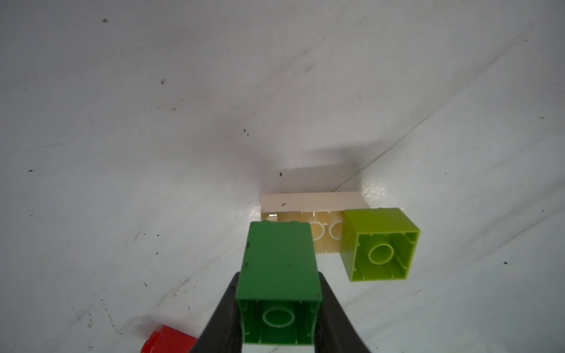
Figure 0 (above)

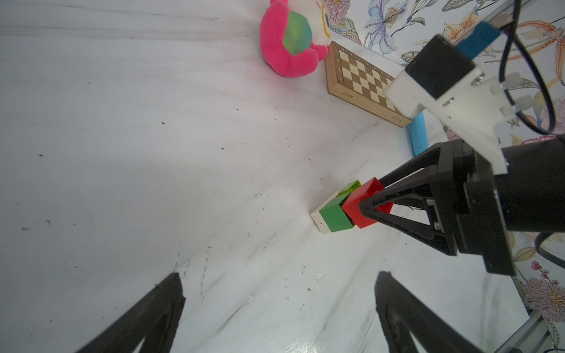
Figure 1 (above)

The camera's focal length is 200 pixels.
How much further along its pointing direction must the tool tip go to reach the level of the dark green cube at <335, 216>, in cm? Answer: 13.5
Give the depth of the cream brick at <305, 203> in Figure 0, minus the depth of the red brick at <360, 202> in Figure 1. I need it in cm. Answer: -8.1
